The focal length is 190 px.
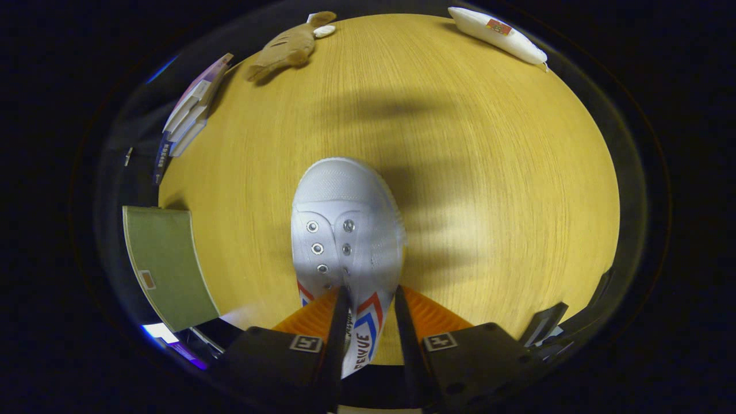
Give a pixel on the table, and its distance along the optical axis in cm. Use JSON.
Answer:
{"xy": [489, 172], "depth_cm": 13.8}

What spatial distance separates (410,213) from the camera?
15.7 cm

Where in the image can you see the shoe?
(345, 230)

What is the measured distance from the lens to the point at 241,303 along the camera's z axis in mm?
215

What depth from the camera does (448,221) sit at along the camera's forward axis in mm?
150

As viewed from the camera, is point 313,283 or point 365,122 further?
point 365,122

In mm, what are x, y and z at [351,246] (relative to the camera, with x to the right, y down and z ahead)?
(-14, 23, 117)

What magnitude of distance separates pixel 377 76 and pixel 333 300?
25.3 centimetres

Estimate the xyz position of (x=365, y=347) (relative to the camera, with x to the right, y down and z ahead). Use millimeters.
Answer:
(-7, 134, 125)

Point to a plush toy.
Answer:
(287, 48)

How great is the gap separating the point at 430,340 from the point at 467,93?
0.231 metres

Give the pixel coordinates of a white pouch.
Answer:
[497, 34]

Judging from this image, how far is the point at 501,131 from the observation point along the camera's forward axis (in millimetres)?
131

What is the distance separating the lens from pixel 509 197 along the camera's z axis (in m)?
0.134

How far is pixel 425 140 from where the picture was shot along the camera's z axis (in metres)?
0.151

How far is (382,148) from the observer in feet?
0.525

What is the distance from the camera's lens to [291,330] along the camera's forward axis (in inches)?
2.86

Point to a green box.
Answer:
(167,264)

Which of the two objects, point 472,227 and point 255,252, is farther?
point 255,252

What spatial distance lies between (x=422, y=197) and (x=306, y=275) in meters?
0.118

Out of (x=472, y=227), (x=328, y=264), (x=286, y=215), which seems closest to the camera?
(x=328, y=264)

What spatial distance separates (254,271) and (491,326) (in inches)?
10.02
